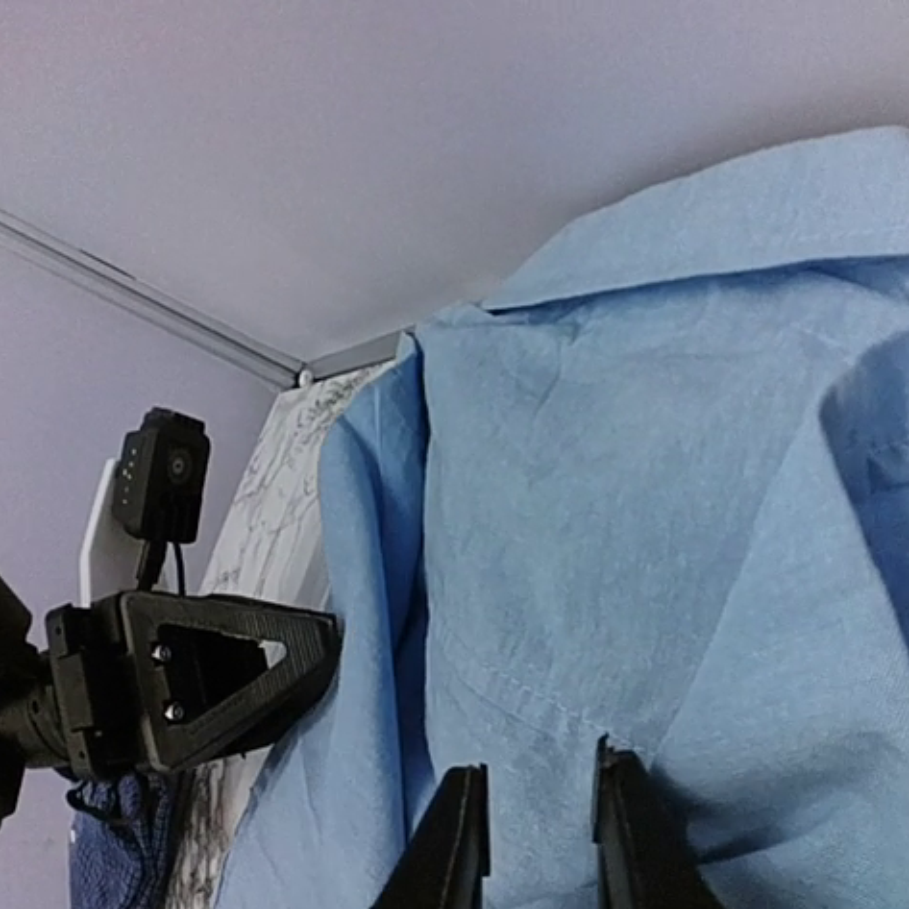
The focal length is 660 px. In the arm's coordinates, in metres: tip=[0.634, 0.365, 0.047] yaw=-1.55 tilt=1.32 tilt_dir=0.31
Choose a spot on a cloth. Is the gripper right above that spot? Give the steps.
Cloth: at (815, 610)
Where the gripper would land: (584, 801)
Offset right in the image ≈ 0.049 m
Offset up in the image ≈ 0.013 m
Image right, in the arm's axes = (cos(yaw), sin(yaw)) = (cos(-1.55), sin(-1.55)) = (0.021, -1.000)
Image up, in the arm's axes = (-sin(yaw), cos(yaw)) = (1.000, 0.021)
Move = offset right × image right + offset up × image up = 0.049 × (0.021, -1.000) + 0.013 × (1.000, 0.021) = (0.014, -0.049) m
Target = tip + move = (0.634, 0.365) + (0.014, -0.049) = (0.648, 0.316) m
Distance to move = √(0.014² + (-0.049)²) = 0.051 m
Lined up (within 0.02 m)? 0.051 ≥ 0.02, so no
